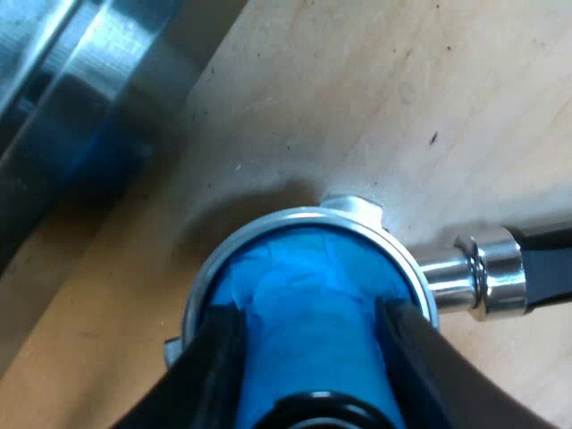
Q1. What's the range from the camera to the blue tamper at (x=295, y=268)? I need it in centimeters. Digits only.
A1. 11.7

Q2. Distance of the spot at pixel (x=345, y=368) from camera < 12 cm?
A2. yes

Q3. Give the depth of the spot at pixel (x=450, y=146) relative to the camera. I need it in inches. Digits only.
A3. 5.8

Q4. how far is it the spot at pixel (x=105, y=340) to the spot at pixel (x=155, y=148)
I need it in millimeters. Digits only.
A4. 51

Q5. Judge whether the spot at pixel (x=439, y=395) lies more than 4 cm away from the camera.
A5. yes

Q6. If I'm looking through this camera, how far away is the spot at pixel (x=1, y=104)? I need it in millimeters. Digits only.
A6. 91

